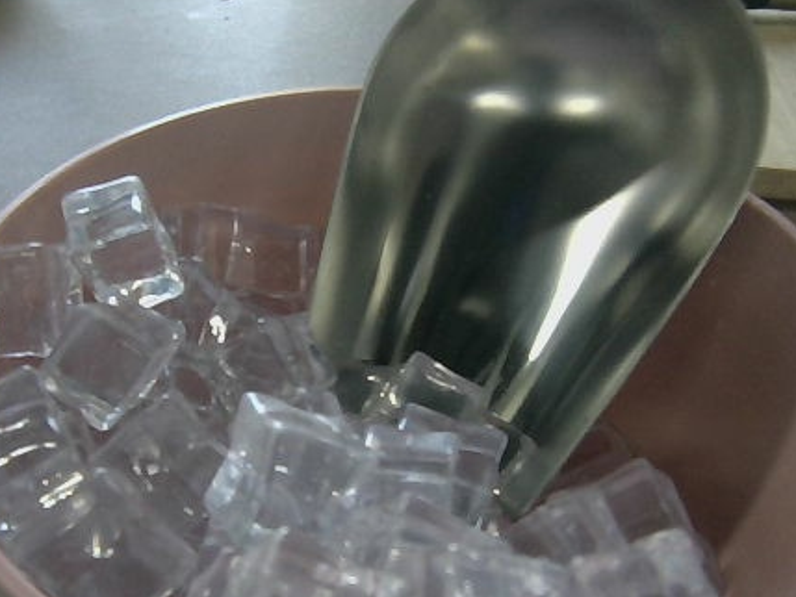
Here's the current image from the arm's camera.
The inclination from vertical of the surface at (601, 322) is 39 degrees.
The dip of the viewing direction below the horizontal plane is 39 degrees.
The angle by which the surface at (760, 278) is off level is 74 degrees.
